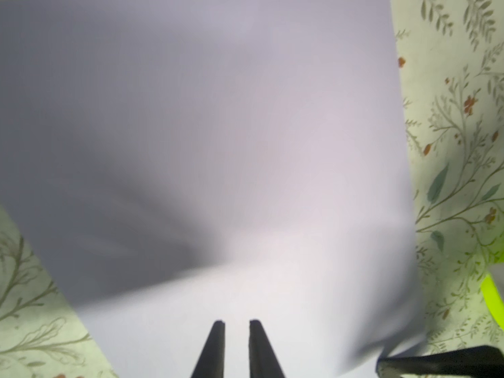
How far ahead along the tool axis is the paper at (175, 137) from the TCP? Use a full sentence.
The paper lies ahead of the gripper tips, along the gripper axis, by 4.2 cm.
Is moving up or moving down in the wrist cam view what aims the gripper at the paper? Use a full sentence.
The gripper, to aim squarely at the paper, must move in the image up.
Is the paper sitting left or right of the fingertips? Tell me briefly.
The paper is positioned to the gripper's left.
